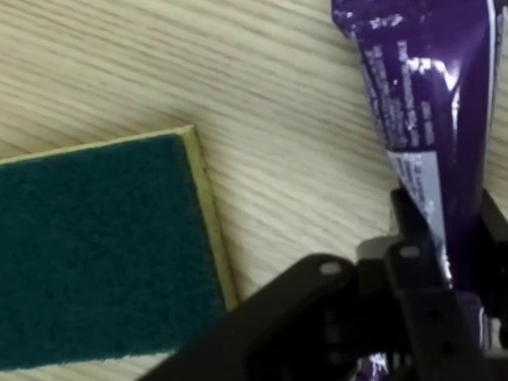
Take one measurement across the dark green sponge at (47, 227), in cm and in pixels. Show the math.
Physical span ≈ 7.0 cm
Edges: (35, 155), (72, 361)
Apparent span = √((72 - 35)² + (361 - 155)²) = 209 px
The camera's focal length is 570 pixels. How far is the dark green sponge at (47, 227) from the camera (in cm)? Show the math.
Distance = focal length · physical span / apparent span = 570 · 7.0 / 209 = 19.1 cm
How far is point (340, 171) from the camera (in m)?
0.182
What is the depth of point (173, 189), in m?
0.171
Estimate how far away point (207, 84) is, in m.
0.181
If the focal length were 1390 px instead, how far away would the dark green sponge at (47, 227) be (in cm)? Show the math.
Distance = focal length · physical span / apparent span = 1390 · 7.0 / 209 = 46.6 cm
